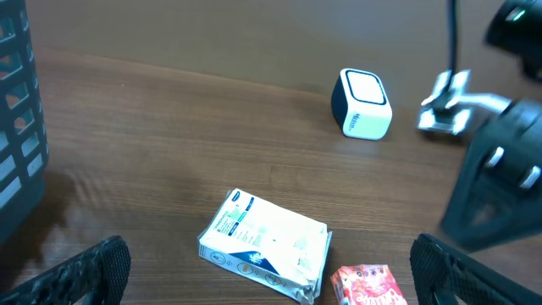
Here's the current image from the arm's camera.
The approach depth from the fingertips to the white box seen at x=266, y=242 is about 12.3 cm.
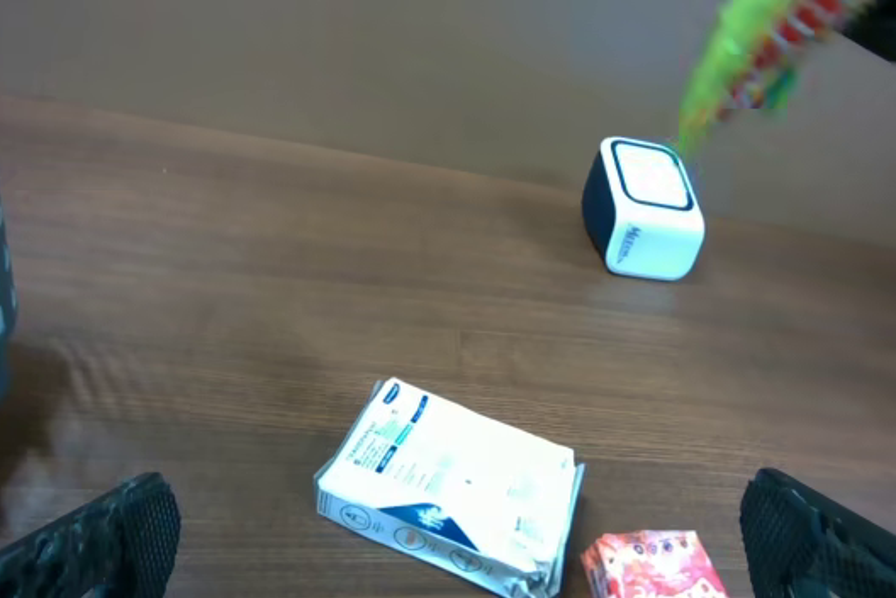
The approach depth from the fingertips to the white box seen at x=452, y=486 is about 12.3 cm.
